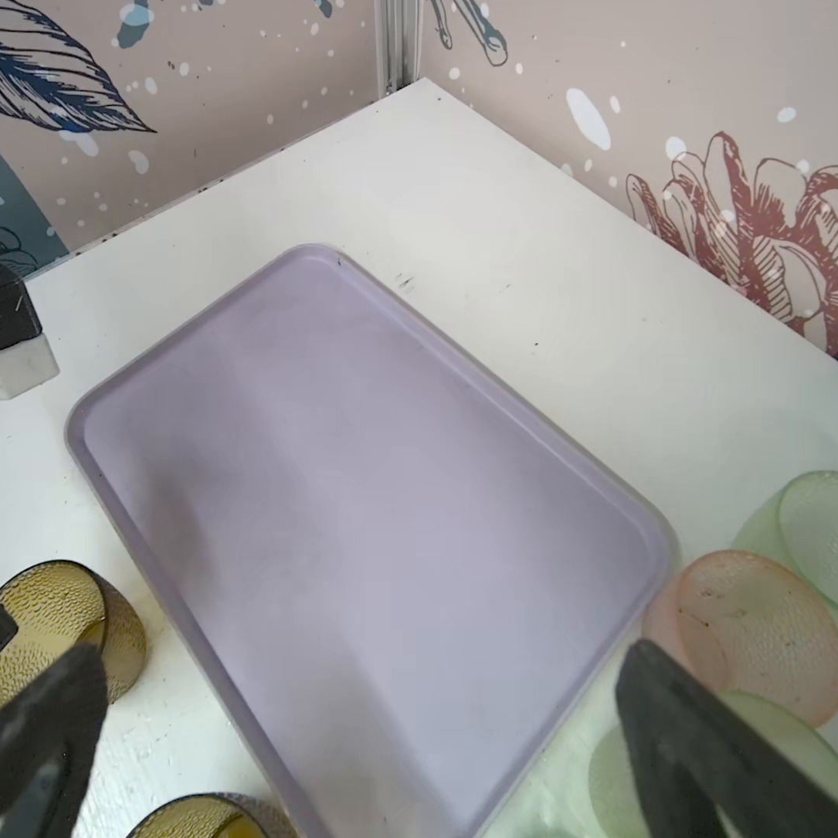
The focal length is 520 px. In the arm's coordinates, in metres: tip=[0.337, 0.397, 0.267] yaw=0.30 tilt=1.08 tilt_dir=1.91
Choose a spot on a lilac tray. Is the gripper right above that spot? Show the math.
Lilac tray: at (399, 561)
Going straight down, the gripper lands at: (389, 728)
Error right in the image ≈ 0.009 m
Error up in the image ≈ 0.088 m
Image right, in the arm's axes = (cos(yaw), sin(yaw)) = (cos(0.30), sin(0.30)) = (0.955, 0.296)
Image up, in the arm's axes = (-sin(yaw), cos(yaw)) = (-0.296, 0.955)
Move = error right · image right + error up · image up = 0.009 · (0.955, 0.296) + 0.088 · (-0.296, 0.955) = (-0.017, 0.087) m
Target = tip + move = (0.337, 0.397) + (-0.017, 0.087) = (0.320, 0.484) m
Length of the move = √((-0.017)² + 0.087²) = 0.089 m
Lined up (within 0.02 m)? 0.089 ≥ 0.02, so no
